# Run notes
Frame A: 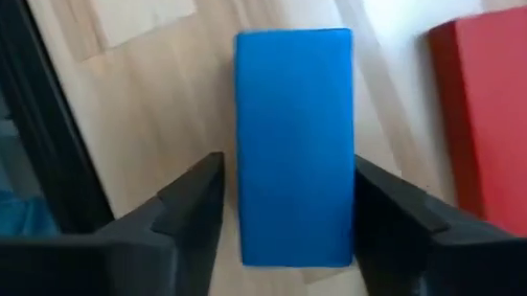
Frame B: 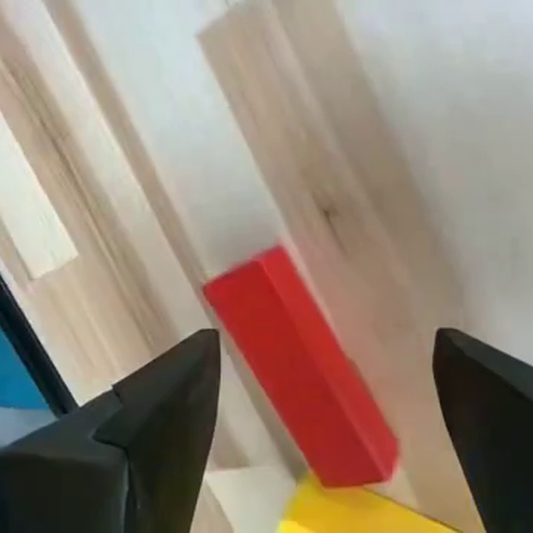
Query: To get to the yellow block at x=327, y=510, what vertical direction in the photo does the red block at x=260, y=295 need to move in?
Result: down
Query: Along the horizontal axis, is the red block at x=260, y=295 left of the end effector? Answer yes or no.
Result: Yes.
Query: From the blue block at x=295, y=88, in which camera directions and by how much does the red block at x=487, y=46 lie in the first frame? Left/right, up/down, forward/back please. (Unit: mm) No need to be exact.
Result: 56 right, then 12 up, then 8 forward
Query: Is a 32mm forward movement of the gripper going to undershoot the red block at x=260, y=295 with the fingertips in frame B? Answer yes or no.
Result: No.
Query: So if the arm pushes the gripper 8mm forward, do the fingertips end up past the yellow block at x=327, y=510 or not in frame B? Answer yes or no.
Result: No.
